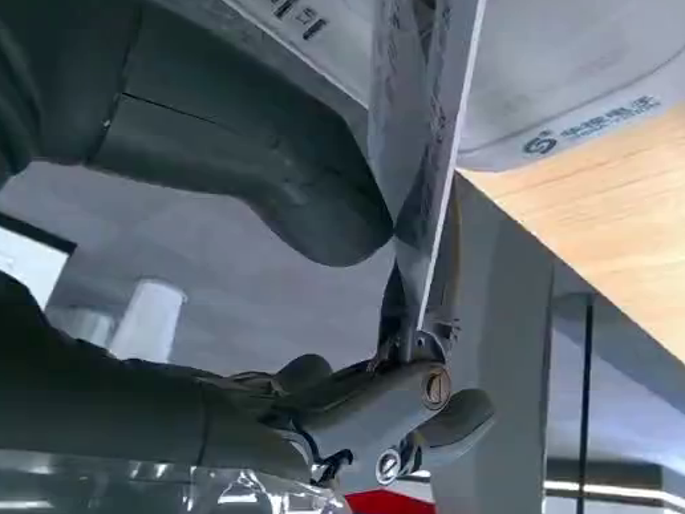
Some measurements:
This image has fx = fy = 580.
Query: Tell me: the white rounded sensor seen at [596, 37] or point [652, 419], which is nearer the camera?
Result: The white rounded sensor seen at [596, 37] is the nearer one.
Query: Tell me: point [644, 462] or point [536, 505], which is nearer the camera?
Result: Point [536, 505] is the nearer one.
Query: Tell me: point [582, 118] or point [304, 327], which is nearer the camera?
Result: Point [582, 118] is the nearer one.
